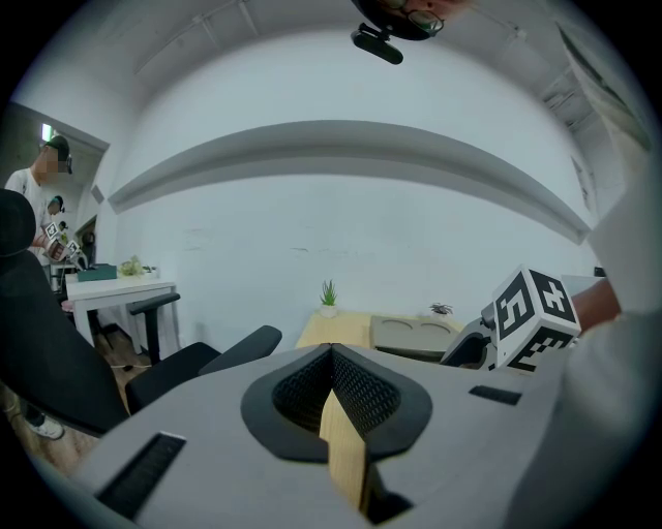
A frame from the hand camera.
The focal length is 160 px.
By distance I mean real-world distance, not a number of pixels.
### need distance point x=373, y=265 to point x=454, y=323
43.3 cm.

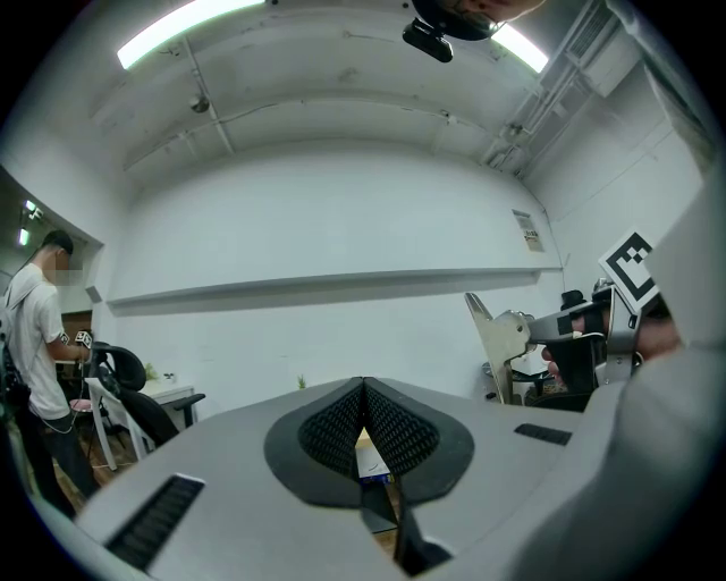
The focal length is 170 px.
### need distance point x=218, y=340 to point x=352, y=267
117.1 cm.

